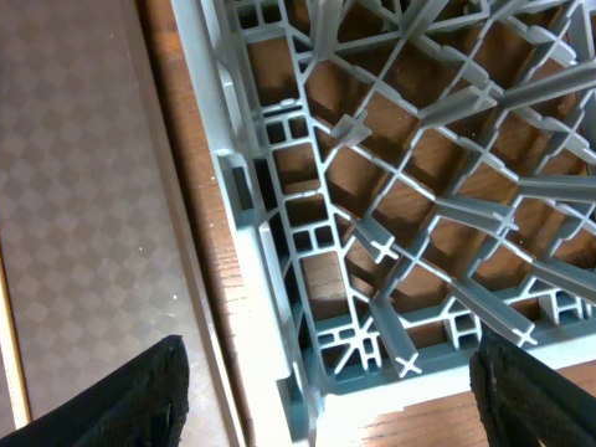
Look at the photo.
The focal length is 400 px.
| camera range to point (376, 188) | 25.4 centimetres. |
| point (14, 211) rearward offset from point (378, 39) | 3.7 centimetres. |
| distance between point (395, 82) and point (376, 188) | 6.6 centimetres. |
